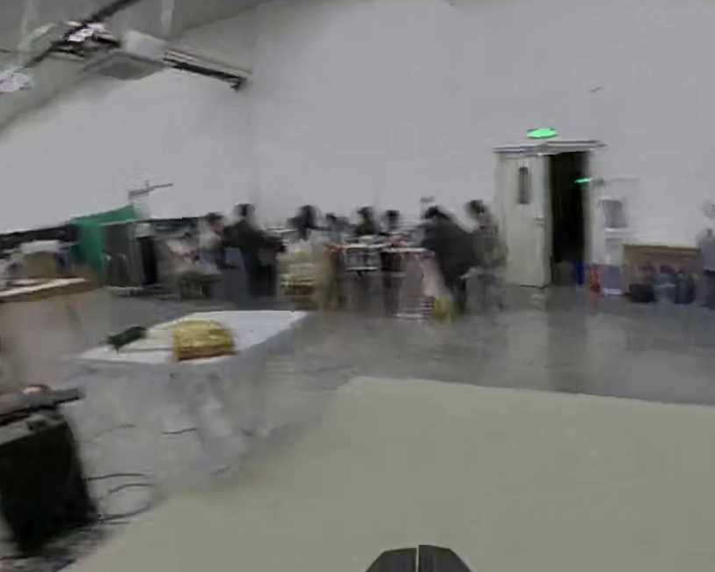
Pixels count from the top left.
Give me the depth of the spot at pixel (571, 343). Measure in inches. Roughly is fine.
165 inches
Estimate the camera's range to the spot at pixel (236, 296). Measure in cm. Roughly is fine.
663 centimeters
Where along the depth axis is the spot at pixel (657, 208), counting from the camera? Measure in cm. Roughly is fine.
608 centimeters
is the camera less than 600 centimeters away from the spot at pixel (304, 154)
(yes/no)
No
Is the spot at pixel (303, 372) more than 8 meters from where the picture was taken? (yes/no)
No
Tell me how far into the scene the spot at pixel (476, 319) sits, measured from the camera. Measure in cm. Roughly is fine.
521 centimeters
